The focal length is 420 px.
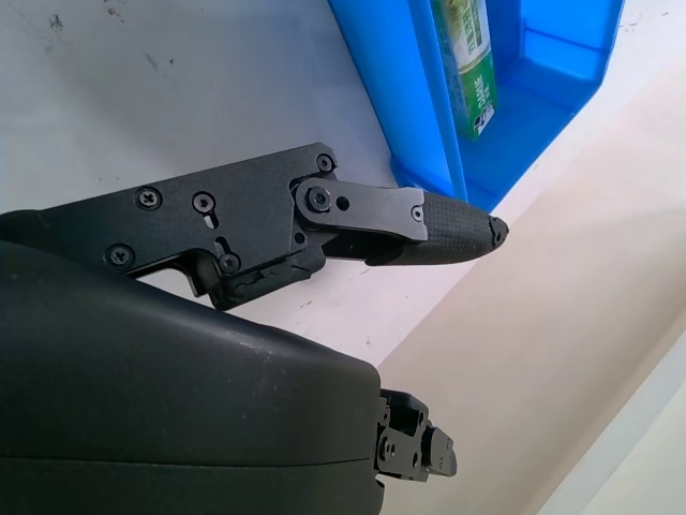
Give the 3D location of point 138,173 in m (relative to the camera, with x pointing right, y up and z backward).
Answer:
(-0.096, 0.038, -0.188)

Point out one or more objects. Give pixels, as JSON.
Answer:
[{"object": "green box", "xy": [465, 64]}]

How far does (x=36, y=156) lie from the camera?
15.9cm

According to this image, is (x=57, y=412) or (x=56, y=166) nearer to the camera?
(x=57, y=412)

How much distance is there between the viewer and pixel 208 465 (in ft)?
0.197

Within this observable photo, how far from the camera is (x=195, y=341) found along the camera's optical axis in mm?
61

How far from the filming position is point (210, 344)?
0.062 metres

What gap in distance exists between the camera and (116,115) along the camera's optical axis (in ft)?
0.555

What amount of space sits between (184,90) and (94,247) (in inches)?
5.38

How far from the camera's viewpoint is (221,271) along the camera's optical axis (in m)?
0.077

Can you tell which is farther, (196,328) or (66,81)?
(66,81)

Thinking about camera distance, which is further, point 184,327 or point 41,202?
point 41,202

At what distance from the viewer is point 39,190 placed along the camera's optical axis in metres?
0.165

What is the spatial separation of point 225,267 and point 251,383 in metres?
0.023

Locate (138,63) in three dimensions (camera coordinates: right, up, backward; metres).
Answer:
(-0.084, 0.076, -0.164)

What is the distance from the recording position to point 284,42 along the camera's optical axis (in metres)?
0.195

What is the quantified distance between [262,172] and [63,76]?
120 millimetres

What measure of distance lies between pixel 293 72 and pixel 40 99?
0.348 ft
